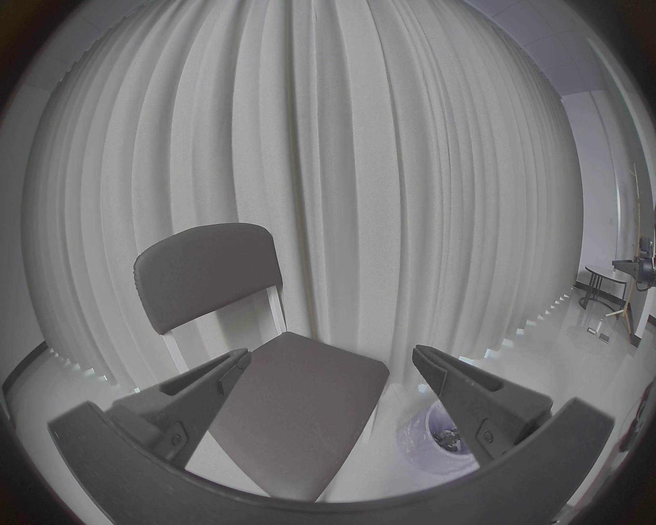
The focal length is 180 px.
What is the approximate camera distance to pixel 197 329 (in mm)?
582

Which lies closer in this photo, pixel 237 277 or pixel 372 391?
pixel 372 391

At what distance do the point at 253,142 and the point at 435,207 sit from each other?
0.61 m

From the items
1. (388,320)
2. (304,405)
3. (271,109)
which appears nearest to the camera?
(304,405)

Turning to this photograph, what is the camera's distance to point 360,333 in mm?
678

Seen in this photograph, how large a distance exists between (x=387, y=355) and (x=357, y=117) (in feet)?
2.84

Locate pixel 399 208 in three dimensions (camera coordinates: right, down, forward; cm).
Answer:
(22.1, -16.1, 49.8)

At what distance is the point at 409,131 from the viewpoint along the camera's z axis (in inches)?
18.29

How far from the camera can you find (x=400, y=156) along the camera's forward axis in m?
0.47

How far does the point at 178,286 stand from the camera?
1.057 feet

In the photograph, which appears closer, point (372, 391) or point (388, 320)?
point (372, 391)

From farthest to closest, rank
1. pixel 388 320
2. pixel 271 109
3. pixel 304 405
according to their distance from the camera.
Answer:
1. pixel 388 320
2. pixel 271 109
3. pixel 304 405

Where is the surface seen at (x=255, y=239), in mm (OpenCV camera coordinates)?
(-204, -67, 490)

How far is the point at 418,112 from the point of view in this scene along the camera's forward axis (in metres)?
0.44

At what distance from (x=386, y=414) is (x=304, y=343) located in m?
0.54

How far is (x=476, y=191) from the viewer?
527mm

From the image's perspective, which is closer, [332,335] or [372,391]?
[372,391]

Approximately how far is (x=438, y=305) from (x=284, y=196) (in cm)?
66.9

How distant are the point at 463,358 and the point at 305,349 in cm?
96.1

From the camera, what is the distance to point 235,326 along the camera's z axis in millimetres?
583

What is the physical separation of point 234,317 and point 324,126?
0.68 metres

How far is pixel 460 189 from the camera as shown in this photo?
0.50 m

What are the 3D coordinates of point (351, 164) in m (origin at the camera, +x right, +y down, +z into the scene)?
(0.080, -0.311, 0.518)
